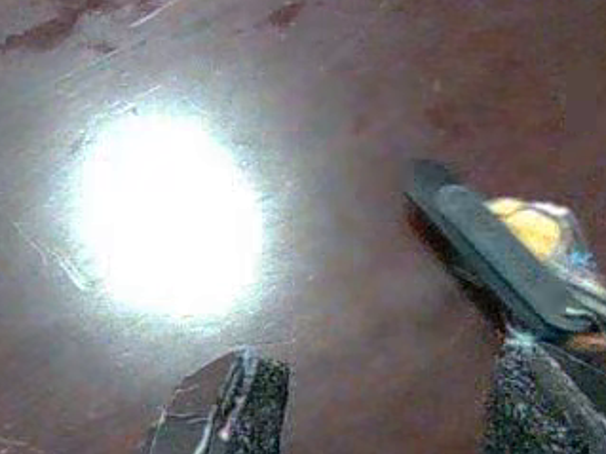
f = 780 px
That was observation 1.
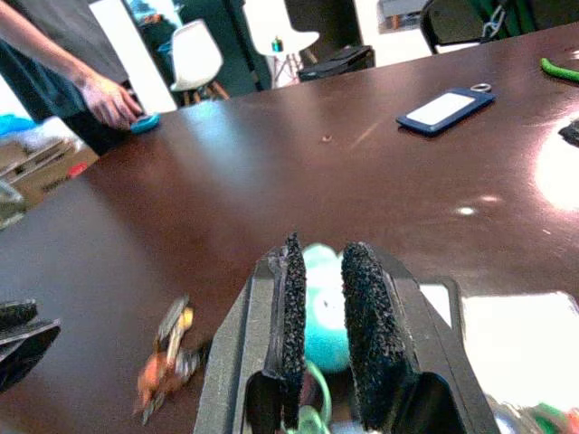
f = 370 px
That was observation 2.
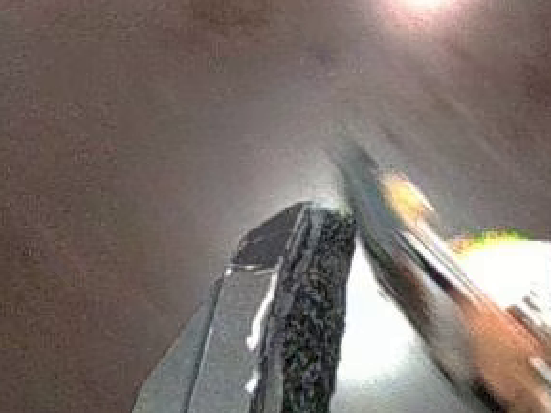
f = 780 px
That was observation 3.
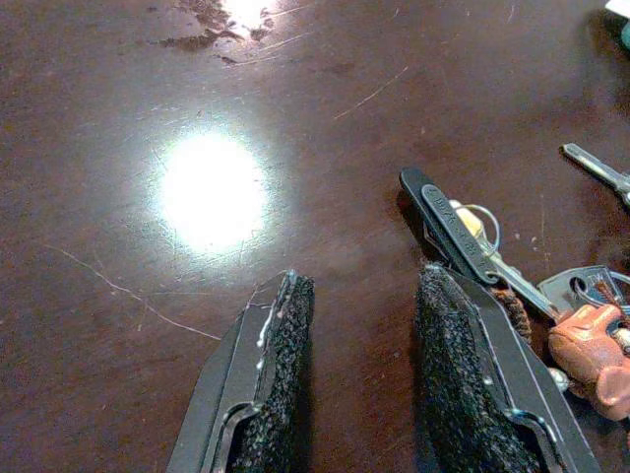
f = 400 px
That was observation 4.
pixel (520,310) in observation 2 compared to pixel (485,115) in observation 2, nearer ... pixel (520,310) in observation 2
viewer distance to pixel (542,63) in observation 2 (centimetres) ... 44.9
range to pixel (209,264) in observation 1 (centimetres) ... 15.1
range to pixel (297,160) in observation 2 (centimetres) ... 49.4
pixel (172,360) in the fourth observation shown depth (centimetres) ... 10.4
